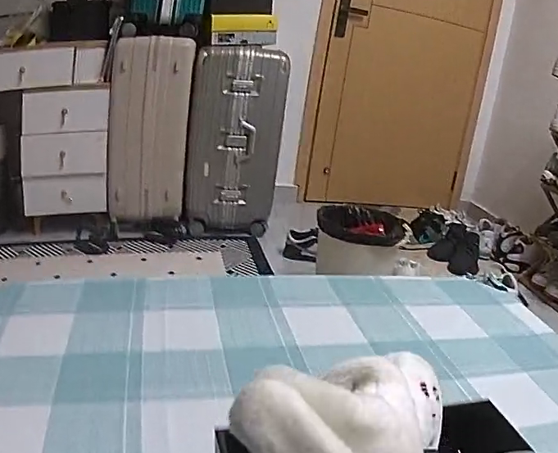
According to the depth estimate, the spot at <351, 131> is 2.5 m from the camera.
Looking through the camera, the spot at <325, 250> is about 1.4 m away.
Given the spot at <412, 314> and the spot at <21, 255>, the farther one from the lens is the spot at <21, 255>.
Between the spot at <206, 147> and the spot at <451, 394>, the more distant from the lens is the spot at <206, 147>.
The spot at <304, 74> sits 2.3 m from the camera.
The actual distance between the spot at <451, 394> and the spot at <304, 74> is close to 2.1 m.
